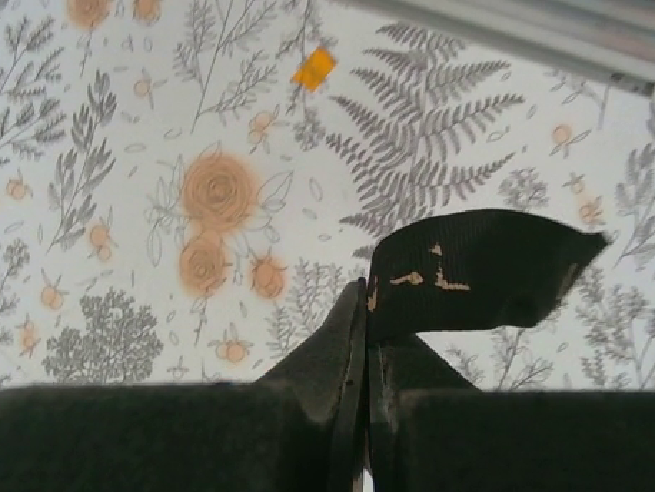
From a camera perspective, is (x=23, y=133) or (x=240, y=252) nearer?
(x=240, y=252)

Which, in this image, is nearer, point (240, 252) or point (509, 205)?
point (509, 205)

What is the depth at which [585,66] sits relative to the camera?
284mm

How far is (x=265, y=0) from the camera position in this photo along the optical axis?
31.6 centimetres

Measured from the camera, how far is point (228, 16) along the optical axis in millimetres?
321

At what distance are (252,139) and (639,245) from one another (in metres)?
0.212

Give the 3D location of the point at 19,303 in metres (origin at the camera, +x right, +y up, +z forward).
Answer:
(-0.184, -0.034, 0.353)

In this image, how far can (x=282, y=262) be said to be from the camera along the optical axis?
0.313m

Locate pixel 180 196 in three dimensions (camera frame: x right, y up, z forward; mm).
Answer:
(-83, 28, 328)

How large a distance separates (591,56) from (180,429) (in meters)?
0.311

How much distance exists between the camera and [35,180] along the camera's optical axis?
1.152ft

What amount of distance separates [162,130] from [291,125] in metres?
0.077

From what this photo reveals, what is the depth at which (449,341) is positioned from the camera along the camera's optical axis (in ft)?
0.952

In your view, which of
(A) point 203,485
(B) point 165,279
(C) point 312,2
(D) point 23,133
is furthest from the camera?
(D) point 23,133

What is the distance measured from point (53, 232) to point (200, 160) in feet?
0.335

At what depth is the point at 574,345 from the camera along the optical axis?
27.5 centimetres

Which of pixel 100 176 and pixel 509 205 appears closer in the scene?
pixel 509 205

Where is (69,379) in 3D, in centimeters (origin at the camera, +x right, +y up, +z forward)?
(-15.1, -7.8, 34.5)

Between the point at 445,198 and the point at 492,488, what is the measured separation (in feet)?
0.879

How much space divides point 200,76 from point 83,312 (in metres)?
0.154

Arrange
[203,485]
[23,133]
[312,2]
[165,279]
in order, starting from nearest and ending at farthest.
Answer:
[203,485]
[312,2]
[165,279]
[23,133]

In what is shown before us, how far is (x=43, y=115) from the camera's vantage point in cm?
35.0

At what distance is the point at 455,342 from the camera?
289mm
